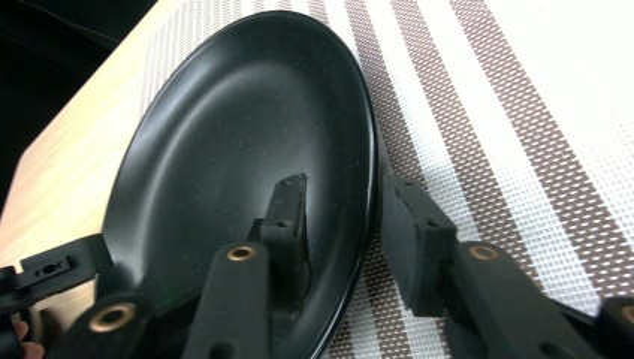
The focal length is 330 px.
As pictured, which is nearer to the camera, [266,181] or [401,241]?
[401,241]

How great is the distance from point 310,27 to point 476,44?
2.88 inches

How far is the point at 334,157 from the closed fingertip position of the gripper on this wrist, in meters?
0.022

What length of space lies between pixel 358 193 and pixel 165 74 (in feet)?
0.929

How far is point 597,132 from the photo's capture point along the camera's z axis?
0.321ft

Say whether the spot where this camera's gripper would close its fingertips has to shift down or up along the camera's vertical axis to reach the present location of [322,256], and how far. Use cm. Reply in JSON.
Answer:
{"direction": "down", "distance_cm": 2.0}

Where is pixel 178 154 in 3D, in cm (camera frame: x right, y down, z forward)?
(-9.6, -1.7, 22.6)

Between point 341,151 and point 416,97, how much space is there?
0.045 meters

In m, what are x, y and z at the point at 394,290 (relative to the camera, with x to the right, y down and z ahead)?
(0.029, 0.042, 0.122)

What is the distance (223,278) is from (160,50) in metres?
0.341

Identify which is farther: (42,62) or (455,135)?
(42,62)

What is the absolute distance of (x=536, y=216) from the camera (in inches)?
3.99

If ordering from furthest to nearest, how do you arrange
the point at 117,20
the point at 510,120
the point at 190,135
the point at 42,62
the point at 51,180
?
the point at 117,20, the point at 42,62, the point at 51,180, the point at 190,135, the point at 510,120

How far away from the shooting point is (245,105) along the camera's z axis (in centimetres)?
19.5

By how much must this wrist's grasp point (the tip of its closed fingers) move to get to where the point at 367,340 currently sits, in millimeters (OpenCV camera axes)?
(10, 54, 10)

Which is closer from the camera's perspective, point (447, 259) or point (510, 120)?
point (447, 259)

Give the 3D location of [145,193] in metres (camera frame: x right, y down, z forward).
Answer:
(-0.122, 0.010, 0.232)

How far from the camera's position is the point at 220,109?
0.690 feet

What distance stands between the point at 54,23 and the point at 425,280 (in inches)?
71.11

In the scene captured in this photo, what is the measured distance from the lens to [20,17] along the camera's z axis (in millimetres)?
1274

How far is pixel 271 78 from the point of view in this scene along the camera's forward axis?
0.185m

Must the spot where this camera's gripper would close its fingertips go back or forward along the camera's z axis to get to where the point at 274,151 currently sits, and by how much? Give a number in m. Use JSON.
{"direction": "forward", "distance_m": 0.057}

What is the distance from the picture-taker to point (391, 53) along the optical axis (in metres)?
0.153

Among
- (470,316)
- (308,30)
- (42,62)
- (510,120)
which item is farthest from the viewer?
(42,62)

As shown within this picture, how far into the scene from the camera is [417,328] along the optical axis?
11.3 cm

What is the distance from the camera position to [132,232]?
22.5 cm

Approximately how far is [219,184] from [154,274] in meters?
0.074
